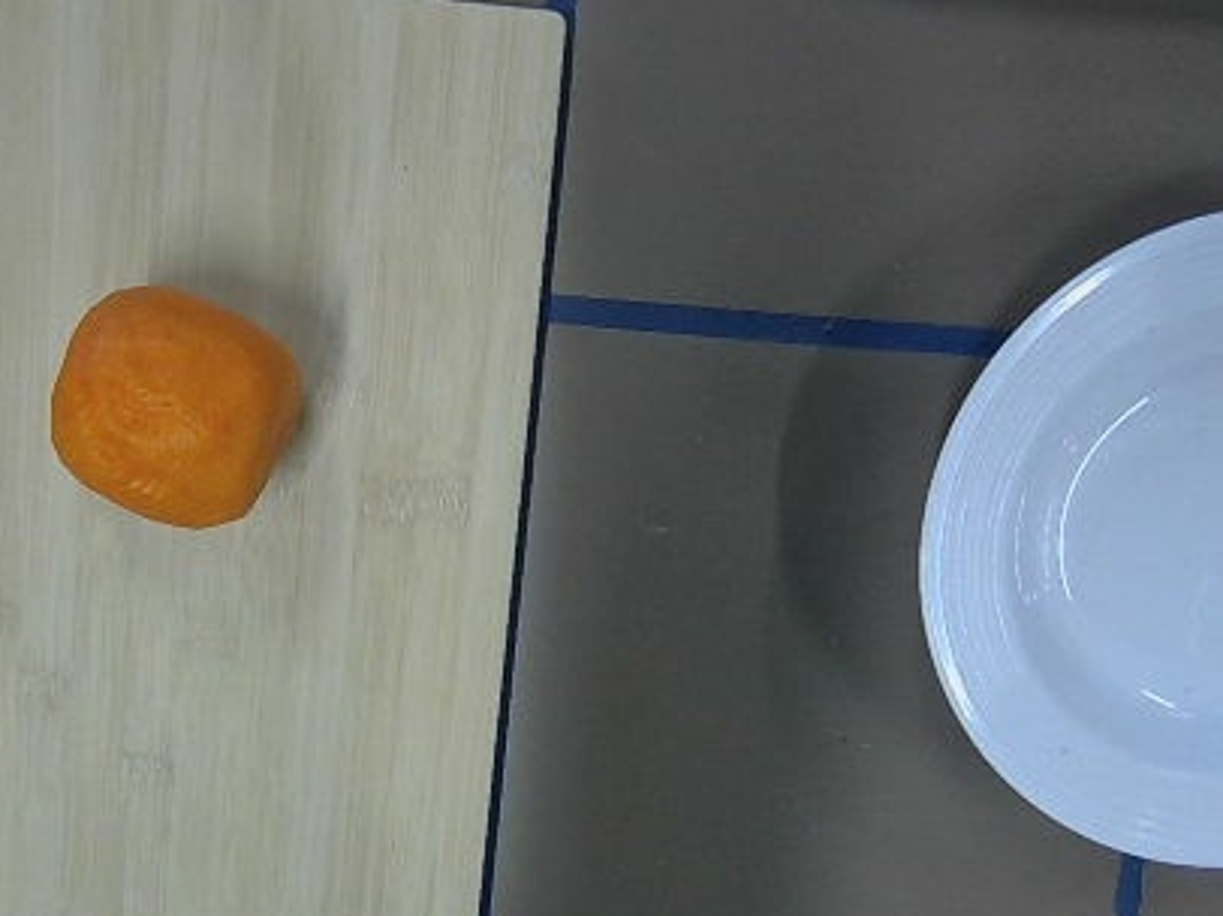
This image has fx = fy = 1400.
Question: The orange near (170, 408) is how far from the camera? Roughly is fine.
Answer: 41 centimeters

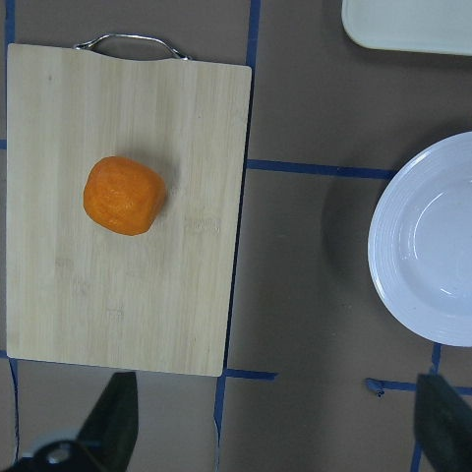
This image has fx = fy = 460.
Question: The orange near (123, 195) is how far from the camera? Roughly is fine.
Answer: 41 centimeters

